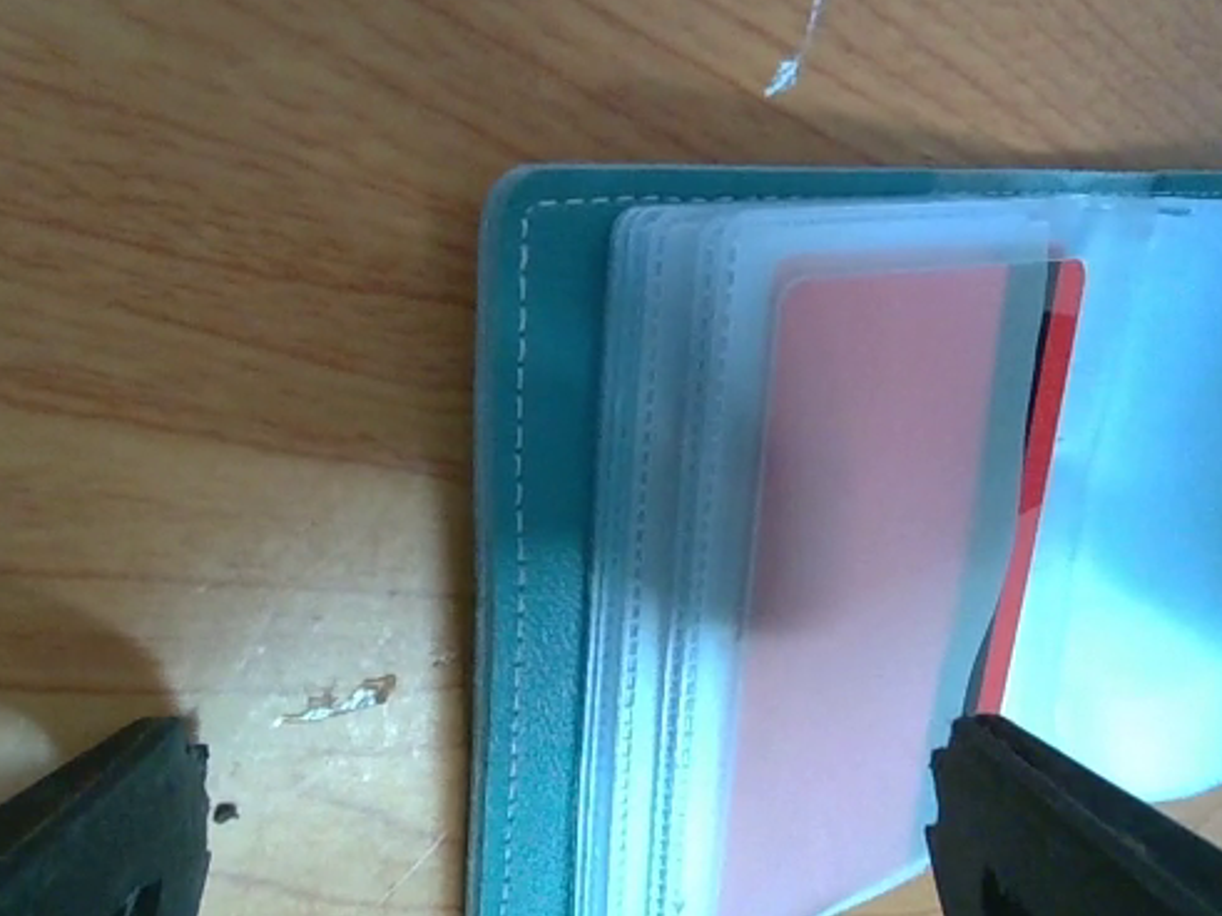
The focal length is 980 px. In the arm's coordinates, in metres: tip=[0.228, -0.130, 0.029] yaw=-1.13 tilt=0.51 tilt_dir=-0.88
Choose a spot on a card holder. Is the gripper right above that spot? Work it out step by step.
Card holder: pixel (683, 319)
Going straight down, the gripper lands at: (501, 704)
Gap right in the picture ≈ 0.016 m
Gap up in the picture ≈ 0.043 m
Picture right, in the arm's axes = (cos(yaw), sin(yaw)) = (cos(-1.13), sin(-1.13)) = (0.427, -0.904)
Picture up, in the arm's axes = (-sin(yaw), cos(yaw)) = (0.904, 0.427)
Move = gap right · picture right + gap up · picture up = 0.016 · (0.427, -0.904) + 0.043 · (0.904, 0.427) = (0.046, 0.004) m
Target = tip + move = (0.228, -0.130) + (0.046, 0.004) = (0.274, -0.126) m
Length of the move = √(0.046² + 0.004²) = 0.046 m
Lined up (within 0.02 m)? 0.046 ≥ 0.02, so no
